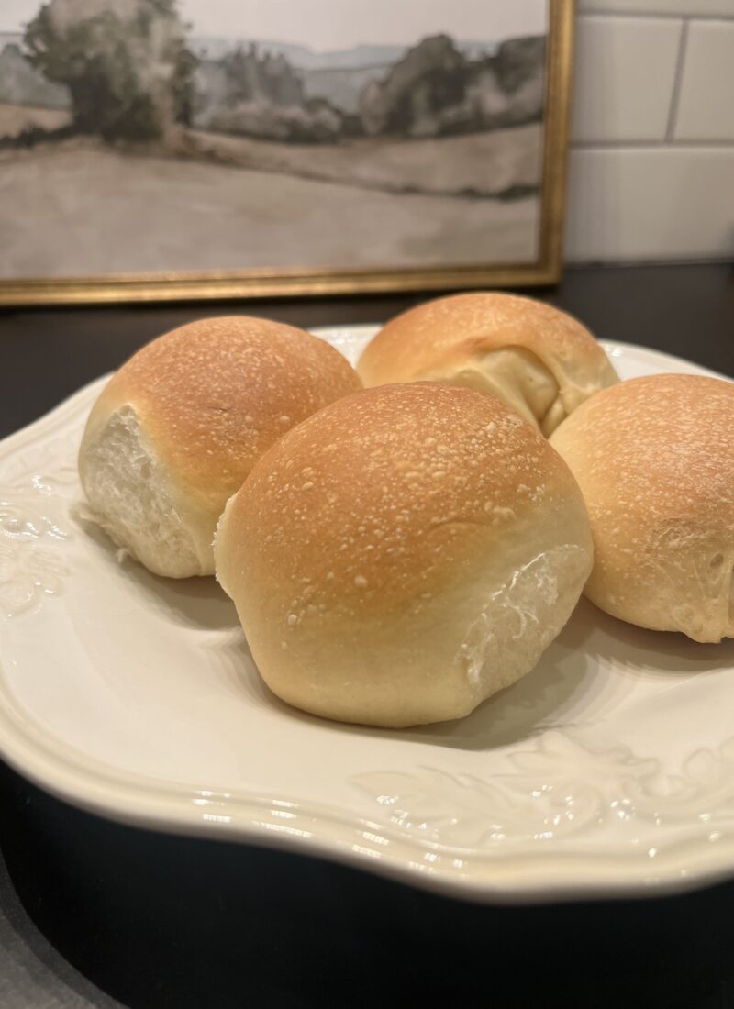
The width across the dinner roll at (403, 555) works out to 7.0 cm.
